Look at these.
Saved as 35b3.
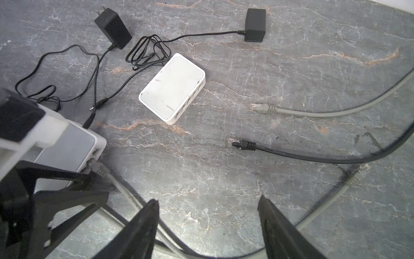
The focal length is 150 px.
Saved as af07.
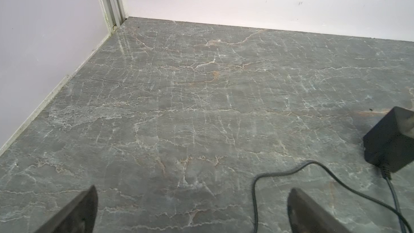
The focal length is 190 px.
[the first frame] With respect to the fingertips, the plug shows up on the left side of the frame.
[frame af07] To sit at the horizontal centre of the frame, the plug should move left.
